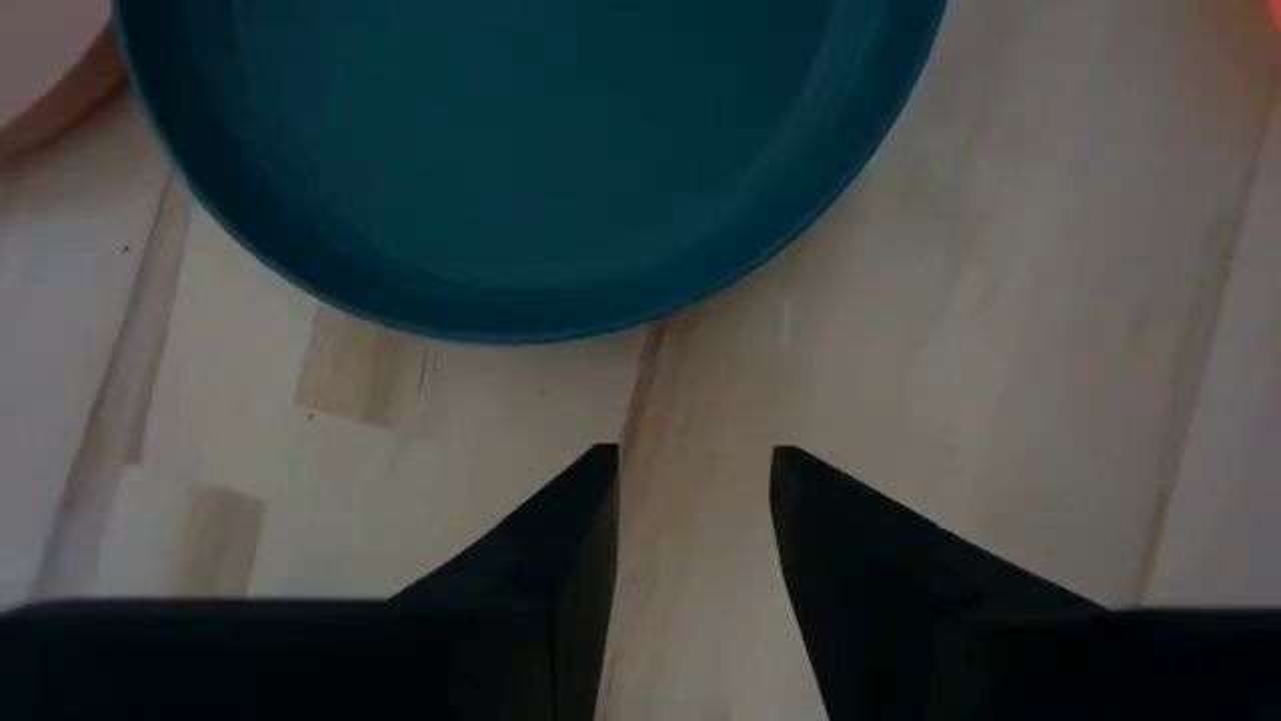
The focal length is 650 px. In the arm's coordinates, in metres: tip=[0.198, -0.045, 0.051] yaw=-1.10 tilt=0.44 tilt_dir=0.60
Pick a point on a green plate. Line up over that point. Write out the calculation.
Green plate: pixel (513, 169)
Going straight down, the gripper lands at: (698, 460)
Offset right in the image ≈ -0.046 m
Offset up in the image ≈ 0.074 m
Image right, in the arm's axes = (cos(yaw), sin(yaw)) = (cos(-1.10), sin(-1.10)) = (0.454, -0.891)
Image up, in the arm's axes = (-sin(yaw), cos(yaw)) = (0.891, 0.454)
Move = offset right × image right + offset up × image up = -0.046 × (0.454, -0.891) + 0.074 × (0.891, 0.454) = (0.045, 0.075) m
Goal = tip + move = (0.198, -0.045) + (0.045, 0.075) = (0.243, 0.030) m
Length of the move = √(0.045² + 0.075²) = 0.087 m
Lined up before the move (within 0.02 m)? 0.087 ≥ 0.02, so no
